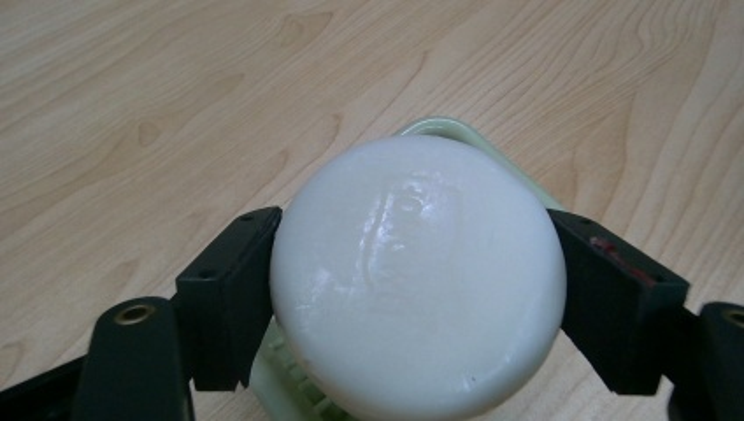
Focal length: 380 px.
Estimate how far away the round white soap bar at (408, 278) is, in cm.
7.8
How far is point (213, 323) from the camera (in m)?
0.066
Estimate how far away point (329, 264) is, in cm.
7.5
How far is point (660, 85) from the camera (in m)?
0.203
